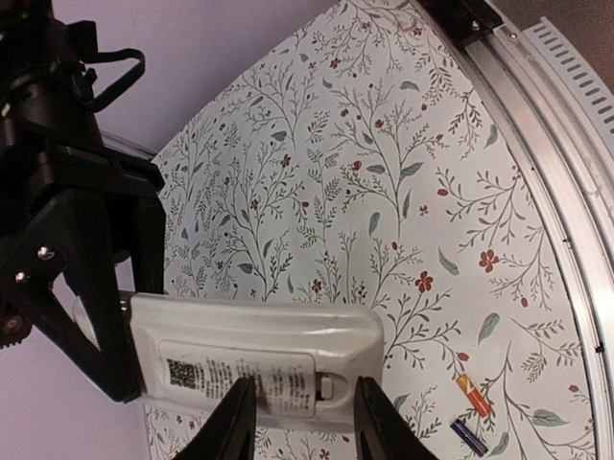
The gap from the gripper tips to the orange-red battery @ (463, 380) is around 215 millimetres.
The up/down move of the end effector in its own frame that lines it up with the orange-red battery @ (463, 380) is 135 millimetres down.
